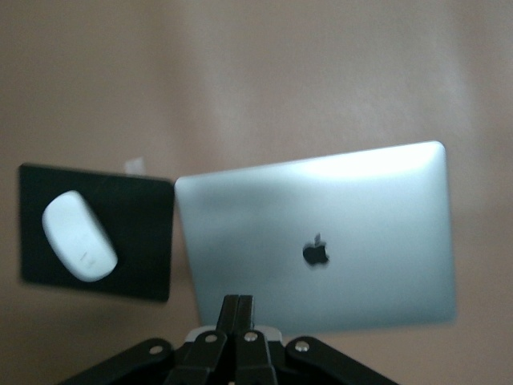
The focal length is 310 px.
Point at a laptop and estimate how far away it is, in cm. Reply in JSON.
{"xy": [335, 241], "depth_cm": 35.9}
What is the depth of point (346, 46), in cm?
33.3
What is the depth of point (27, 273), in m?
0.411
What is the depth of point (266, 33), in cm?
33.9
